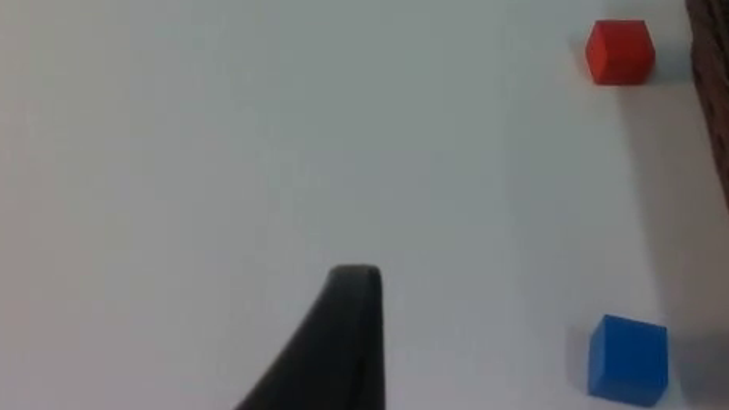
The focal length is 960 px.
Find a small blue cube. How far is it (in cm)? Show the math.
Location: (628, 359)
Edge pixels: (588, 352), (667, 370)
Apparent span = sqrt((667 - 588)^2 + (370 - 352)^2) = 81 px
True span: about 3.7 cm
Distance from the camera = focal length * true span / apparent span = 960 * 3.7 / 81 = 43.9 cm
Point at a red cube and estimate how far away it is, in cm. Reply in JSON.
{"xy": [621, 52], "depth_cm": 54.3}
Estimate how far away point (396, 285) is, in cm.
46.3
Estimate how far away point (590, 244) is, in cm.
48.9
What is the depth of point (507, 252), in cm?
48.1
